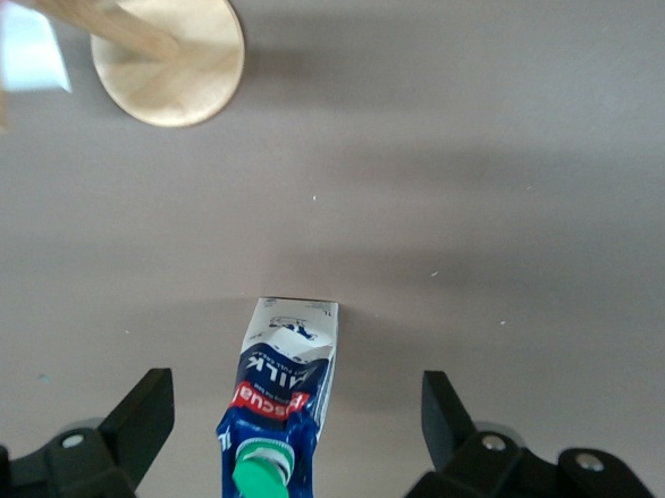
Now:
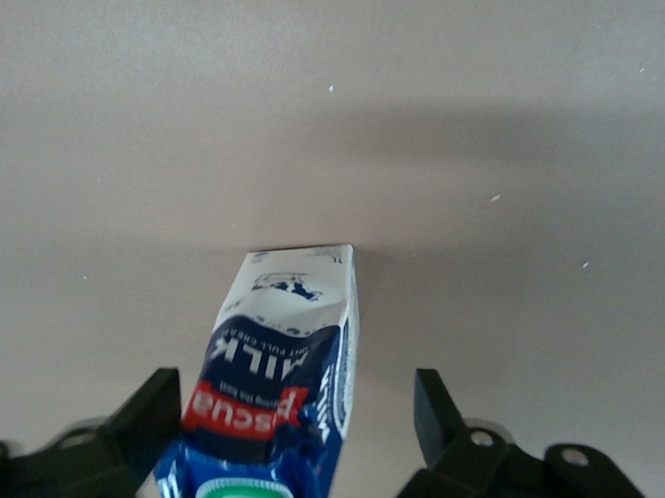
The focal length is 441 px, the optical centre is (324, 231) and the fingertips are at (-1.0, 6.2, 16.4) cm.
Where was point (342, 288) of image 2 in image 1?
[331, 334]
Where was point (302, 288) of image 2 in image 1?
[304, 330]
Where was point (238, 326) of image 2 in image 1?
[263, 350]
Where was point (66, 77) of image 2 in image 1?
[126, 190]
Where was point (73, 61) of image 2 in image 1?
[132, 179]
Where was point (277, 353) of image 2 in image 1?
[286, 371]
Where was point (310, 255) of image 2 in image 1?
[308, 307]
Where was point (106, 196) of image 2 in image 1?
[147, 272]
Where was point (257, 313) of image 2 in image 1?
[274, 343]
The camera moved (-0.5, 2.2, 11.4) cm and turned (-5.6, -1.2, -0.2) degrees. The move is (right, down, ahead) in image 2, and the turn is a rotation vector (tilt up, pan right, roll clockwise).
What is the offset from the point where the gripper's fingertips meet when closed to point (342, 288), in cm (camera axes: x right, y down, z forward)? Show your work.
In image 1: (331, 334)
Lens distortion: small
Corrected for the turn = (331, 334) rotated by (5.6, 1.2, 0.2) degrees = (340, 290)
Disparity in x = 340 - 342 = -2 px, too small to triangulate
Estimated depth ≈ 23.9 cm
Right of the camera = (x - centre x) × depth / focal length = (342 - 324) × 23.9 / 441 = 1.0 cm
Down from the camera = (y - centre y) × depth / focal length = (288 - 231) × 23.9 / 441 = 3.1 cm
Offset = (right, down, depth) - fingertips = (1.0, 3.1, 23.9) - (-1.0, 6.2, 16.4) = (2.0, -3.1, 7.5) cm
Between the fingers? no
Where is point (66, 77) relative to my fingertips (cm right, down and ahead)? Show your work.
In image 1: (126, 190)
Lens distortion: small
Corrected for the turn = (126, 190) rotated by (5.6, 1.2, 0.2) degrees = (135, 146)
Disparity in x = 135 - 66 = 69 px
Pixels from centre = 135 - 324 = -189 px
Depth = (focal length × move right - pixels from centre × move ahead) / disparity = (441 × (-0.5) - (-189) × 11.4) / 69 = (-220.5 - (-2154.6)) / 69 = 1934.1 / 69 = 28.0 cm
Right of the camera ≈ -16.6 cm
Down from the camera ≈ -9.9 cm
Offset = (right, down, depth) - fingertips = (-16.6, -9.9, 28.0) - (-1.0, 6.2, 16.4) = (-15.6, -16.1, 11.6) cm
Between the fingers? no
